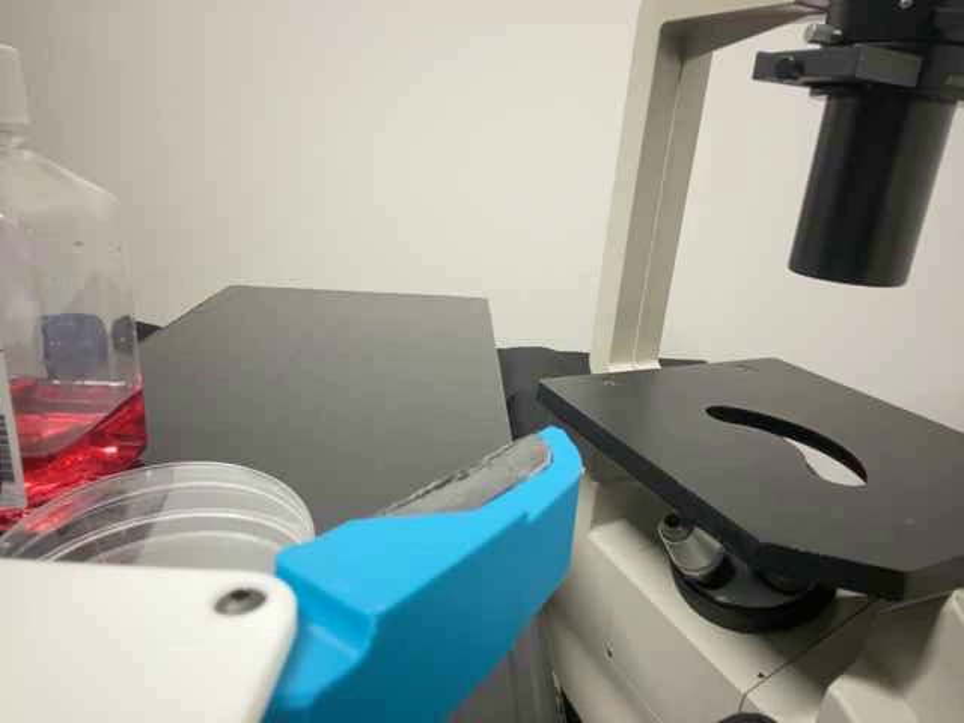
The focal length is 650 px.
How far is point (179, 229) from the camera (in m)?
1.052
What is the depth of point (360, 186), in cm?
101.7
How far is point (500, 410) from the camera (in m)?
0.380
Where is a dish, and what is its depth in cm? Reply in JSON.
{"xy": [152, 517], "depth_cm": 22.8}
